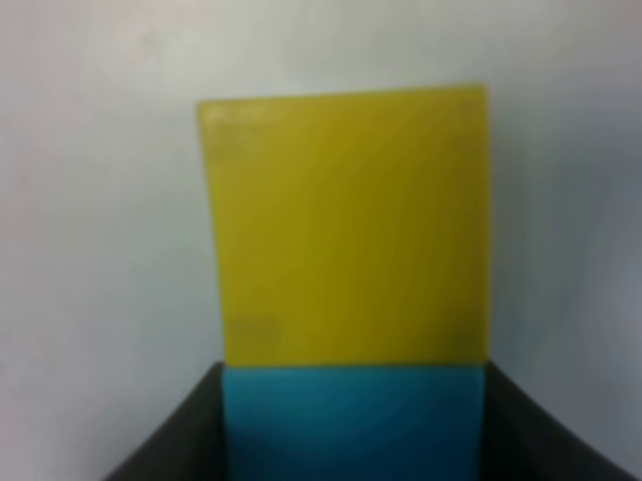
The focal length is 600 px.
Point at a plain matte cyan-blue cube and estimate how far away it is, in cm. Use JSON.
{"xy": [353, 415], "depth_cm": 10.5}
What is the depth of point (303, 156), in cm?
9.6
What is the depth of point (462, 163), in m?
0.096
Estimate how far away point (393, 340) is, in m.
0.102
